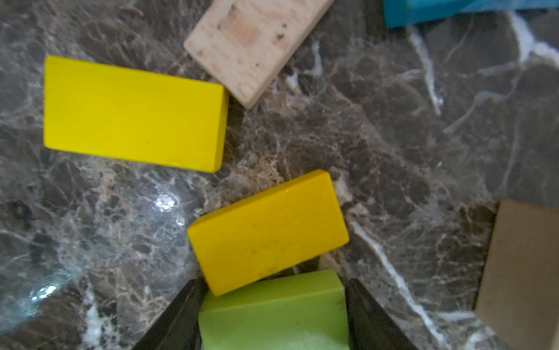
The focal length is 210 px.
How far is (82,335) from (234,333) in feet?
0.255

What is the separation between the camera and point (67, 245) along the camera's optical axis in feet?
0.298

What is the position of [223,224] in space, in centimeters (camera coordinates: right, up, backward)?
(-2.2, -1.8, -8.1)

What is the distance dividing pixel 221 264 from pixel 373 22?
0.371ft

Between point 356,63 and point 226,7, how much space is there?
0.056m

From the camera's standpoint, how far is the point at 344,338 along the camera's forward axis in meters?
0.085

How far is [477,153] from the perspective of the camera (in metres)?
0.101

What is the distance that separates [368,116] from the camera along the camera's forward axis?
3.71 inches

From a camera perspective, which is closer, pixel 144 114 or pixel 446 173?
pixel 144 114

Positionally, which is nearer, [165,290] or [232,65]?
[232,65]

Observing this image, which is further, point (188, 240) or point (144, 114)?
point (188, 240)

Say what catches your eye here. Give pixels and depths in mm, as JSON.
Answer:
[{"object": "yellow block", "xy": [267, 231], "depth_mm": 83}, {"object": "lime-green wedge", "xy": [274, 325], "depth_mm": 83}, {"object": "marble table", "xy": [397, 130], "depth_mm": 96}]

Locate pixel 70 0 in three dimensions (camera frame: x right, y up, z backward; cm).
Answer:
(-8.2, 6.4, -7.8)

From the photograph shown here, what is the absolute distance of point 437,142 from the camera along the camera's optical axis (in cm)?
9.8

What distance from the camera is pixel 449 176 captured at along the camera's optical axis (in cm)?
10.1

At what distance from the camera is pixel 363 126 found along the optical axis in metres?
0.094

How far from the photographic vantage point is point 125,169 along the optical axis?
8.8 centimetres

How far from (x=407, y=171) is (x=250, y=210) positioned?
0.243ft
